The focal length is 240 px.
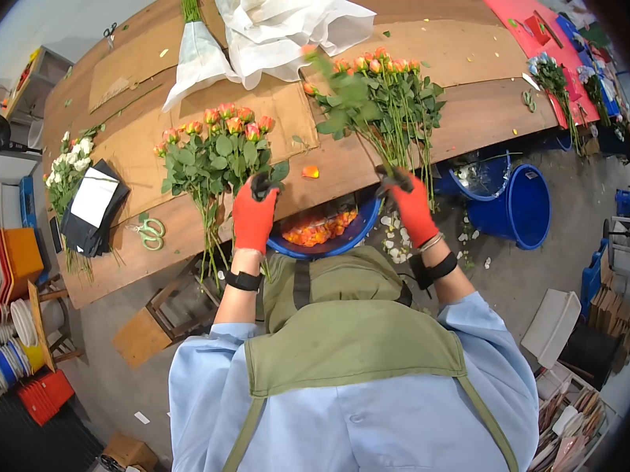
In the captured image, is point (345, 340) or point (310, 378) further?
point (345, 340)

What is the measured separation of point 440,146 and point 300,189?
439 mm

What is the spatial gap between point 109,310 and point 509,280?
3464 mm

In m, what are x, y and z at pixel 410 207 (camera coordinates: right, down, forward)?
(0.166, -0.050, 0.395)

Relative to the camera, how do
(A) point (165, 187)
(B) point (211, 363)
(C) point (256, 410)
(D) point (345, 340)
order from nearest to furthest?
(C) point (256, 410), (D) point (345, 340), (B) point (211, 363), (A) point (165, 187)

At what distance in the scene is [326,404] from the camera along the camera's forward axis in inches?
7.89

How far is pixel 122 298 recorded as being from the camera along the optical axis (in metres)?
1.427

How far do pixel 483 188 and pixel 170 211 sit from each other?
1331mm

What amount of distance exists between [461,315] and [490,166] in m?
0.985

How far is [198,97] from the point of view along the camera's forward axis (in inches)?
22.09

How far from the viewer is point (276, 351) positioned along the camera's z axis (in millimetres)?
261

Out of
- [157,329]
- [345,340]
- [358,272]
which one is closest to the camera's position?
[345,340]

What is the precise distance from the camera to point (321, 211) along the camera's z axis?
0.967 metres

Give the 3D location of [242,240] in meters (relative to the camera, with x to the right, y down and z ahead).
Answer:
(-0.123, 0.008, 0.396)

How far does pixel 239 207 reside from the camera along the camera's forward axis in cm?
40.7

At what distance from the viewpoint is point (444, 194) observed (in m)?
1.382

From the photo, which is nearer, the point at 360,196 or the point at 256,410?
the point at 256,410

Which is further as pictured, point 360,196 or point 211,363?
point 360,196

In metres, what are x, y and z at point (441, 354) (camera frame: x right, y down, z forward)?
(0.152, 0.137, 0.232)

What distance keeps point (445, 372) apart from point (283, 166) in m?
0.564

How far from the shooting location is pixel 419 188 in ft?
1.311

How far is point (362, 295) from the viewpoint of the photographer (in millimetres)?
399

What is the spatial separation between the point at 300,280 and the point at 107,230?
2.144 feet
